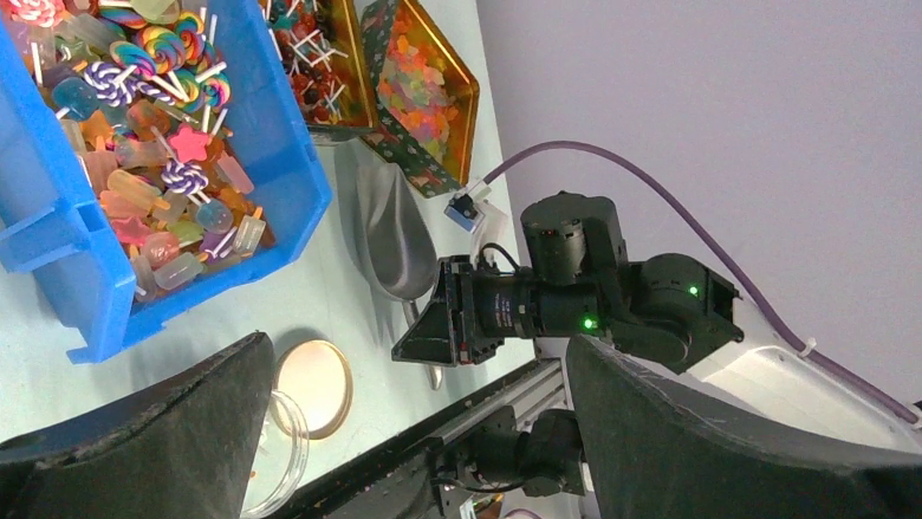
If the robot picked up the blue bin seen at (57, 242), which horizontal direction would it need to carry it to reach the metal scoop seen at (397, 254)? Return JSON. -> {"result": "right"}
If the metal scoop seen at (397, 254) stays put, does the blue bin seen at (57, 242) need a nudge closer to the camera or farther from the camera to meet it? Return JSON. -> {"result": "farther"}
